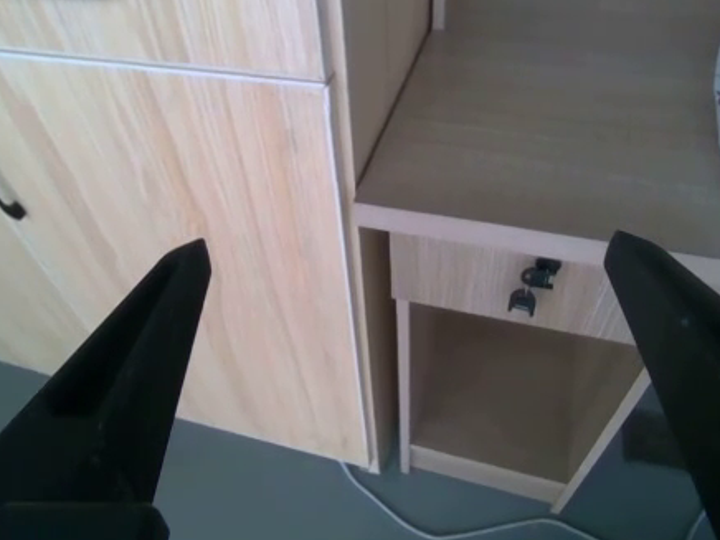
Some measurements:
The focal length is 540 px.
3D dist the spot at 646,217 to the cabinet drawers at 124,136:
44.8 centimeters
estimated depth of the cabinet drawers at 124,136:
47.8 centimeters
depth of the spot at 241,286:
60.0 centimeters
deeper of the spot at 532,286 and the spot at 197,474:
The spot at 197,474
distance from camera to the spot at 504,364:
95.3 centimeters
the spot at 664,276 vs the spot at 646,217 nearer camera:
The spot at 664,276
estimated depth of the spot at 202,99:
42.6 centimeters
